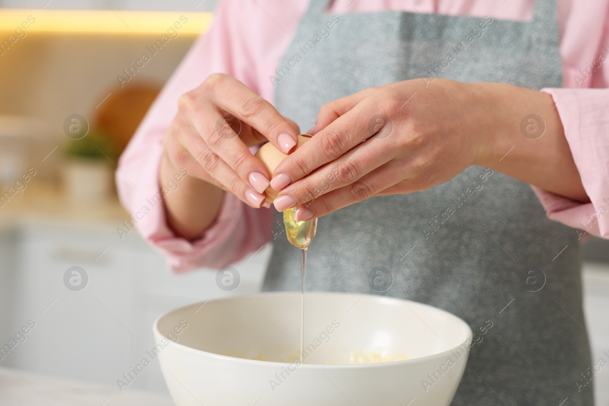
Quick question, how long is the bowl rim?
Answer:
Around 22.0 centimeters
Depth reading at the bowl rim?
Answer:
Around 60.1 centimeters
